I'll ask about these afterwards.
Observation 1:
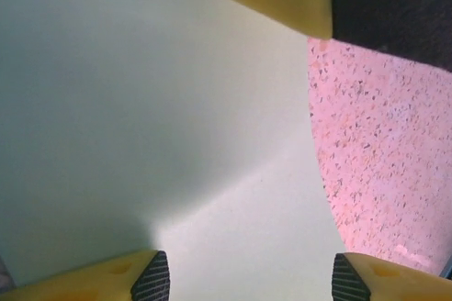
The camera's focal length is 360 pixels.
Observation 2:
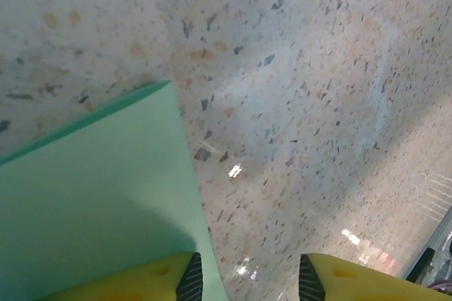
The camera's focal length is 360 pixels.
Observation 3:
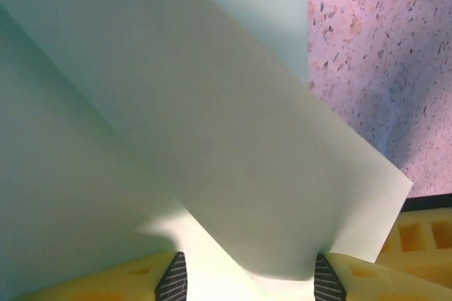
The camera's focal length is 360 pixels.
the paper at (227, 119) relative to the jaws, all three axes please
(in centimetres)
0.5 cm to the left, 4.3 cm up, 0.2 cm back.
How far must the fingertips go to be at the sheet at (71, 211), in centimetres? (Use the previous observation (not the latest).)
~4.9 cm.
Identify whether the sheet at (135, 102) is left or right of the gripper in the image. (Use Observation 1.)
Left.
